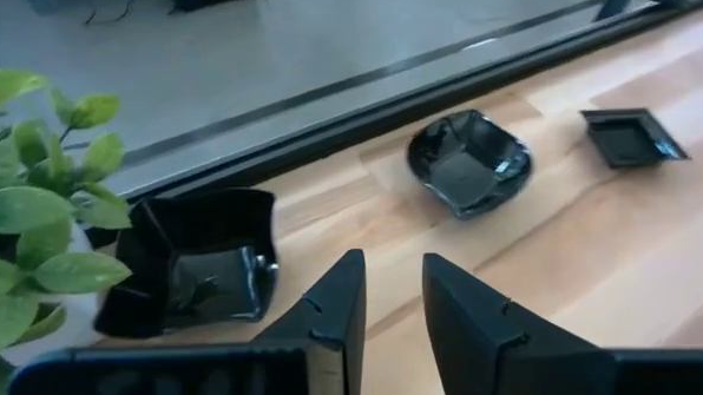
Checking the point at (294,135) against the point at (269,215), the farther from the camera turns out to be the point at (294,135).
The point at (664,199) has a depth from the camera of 27 centimetres.
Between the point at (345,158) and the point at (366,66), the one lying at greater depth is the point at (366,66).
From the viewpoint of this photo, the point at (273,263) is 25 centimetres away.
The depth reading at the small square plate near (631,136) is 31 centimetres.
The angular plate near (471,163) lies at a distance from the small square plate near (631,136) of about 15 centimetres.
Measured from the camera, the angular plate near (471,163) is 27 centimetres away.
